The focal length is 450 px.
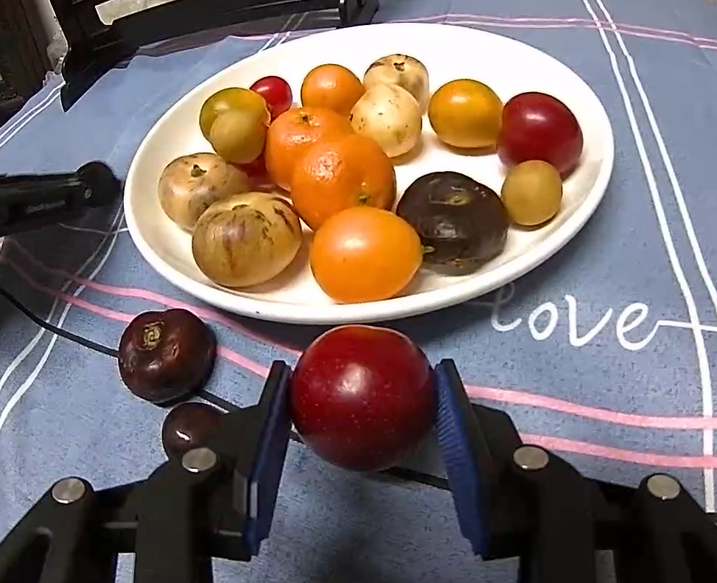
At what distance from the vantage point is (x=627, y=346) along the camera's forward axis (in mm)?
146

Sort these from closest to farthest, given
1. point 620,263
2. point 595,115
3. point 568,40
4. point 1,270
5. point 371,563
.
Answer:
1. point 371,563
2. point 620,263
3. point 595,115
4. point 1,270
5. point 568,40

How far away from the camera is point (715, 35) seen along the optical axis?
0.267 m

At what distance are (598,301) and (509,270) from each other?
0.162ft

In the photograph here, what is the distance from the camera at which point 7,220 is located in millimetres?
160

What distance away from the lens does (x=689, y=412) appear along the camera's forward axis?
12.3 centimetres

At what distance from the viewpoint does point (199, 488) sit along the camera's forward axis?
7.1cm

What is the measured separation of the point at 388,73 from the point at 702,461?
24.4 cm

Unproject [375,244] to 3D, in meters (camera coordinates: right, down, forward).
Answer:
(0.006, -0.016, 0.153)

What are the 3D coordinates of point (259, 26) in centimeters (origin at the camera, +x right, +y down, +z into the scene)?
(-11.1, -28.7, 42.6)

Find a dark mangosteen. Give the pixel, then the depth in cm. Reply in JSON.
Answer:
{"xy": [454, 220], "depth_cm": 16.5}

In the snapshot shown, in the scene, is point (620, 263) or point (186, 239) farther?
point (186, 239)

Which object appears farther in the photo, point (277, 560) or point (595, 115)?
point (595, 115)

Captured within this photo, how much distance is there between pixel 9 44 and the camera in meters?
0.986

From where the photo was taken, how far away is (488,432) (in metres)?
0.088

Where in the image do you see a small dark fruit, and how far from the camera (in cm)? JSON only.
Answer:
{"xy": [190, 428], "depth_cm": 13.4}

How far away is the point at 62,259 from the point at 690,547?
1.019ft

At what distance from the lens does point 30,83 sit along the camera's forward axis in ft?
3.659

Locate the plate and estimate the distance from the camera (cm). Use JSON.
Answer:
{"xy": [550, 75], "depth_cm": 22.8}

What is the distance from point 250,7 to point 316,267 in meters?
0.361

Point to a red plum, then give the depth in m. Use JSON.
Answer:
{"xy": [363, 395], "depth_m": 0.102}
